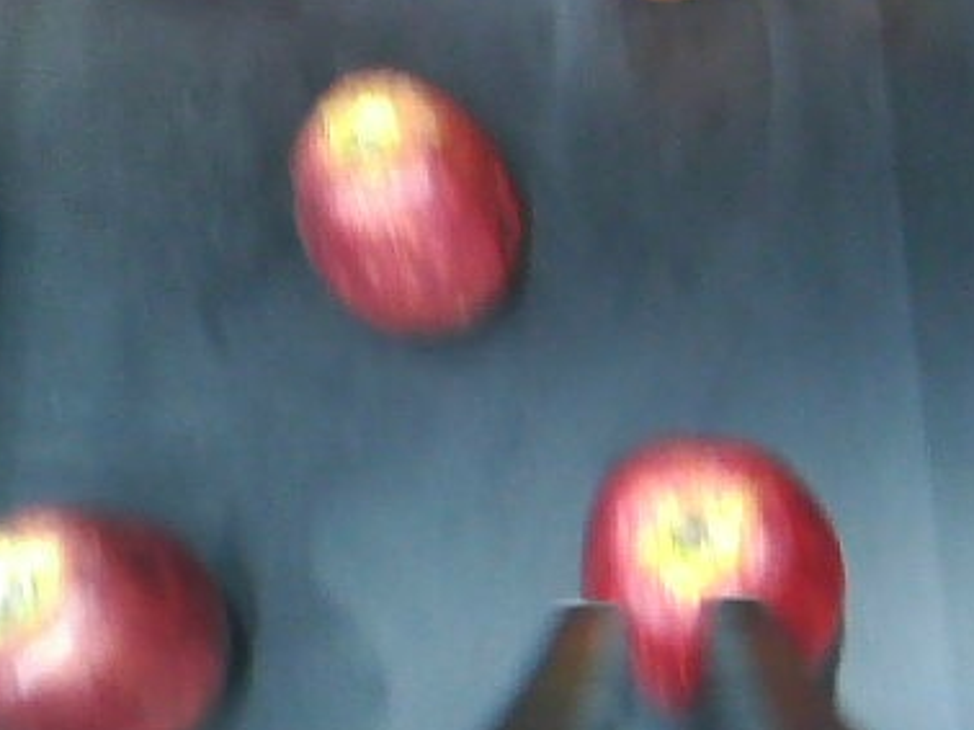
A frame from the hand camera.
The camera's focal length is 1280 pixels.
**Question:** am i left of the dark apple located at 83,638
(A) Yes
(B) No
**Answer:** (B) No

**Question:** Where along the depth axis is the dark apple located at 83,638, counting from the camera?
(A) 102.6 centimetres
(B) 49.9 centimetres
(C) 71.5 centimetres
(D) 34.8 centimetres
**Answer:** (D) 34.8 centimetres

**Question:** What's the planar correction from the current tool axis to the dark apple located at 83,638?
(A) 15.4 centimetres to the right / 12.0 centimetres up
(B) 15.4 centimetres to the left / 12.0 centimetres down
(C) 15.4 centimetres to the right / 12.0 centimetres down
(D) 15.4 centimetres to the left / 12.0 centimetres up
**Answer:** (B) 15.4 centimetres to the left / 12.0 centimetres down

